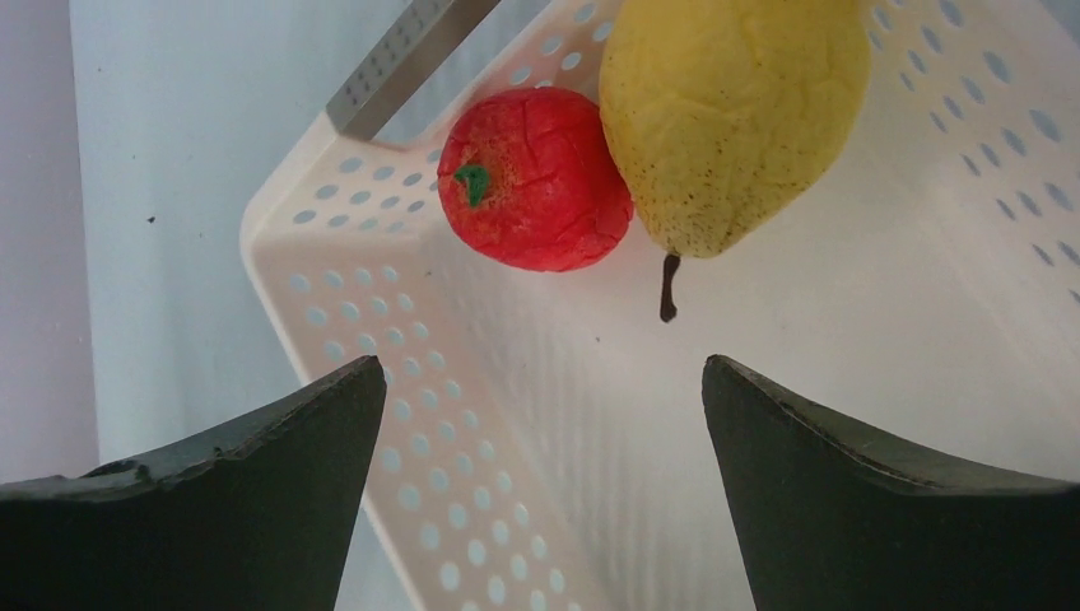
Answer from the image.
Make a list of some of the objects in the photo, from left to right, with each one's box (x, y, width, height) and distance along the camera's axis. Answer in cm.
white plastic basket: [242, 0, 838, 611], 23.9 cm
red toy tomato: [438, 87, 195, 184], 16.3 cm
yellow toy pear: [599, 0, 271, 322], 13.1 cm

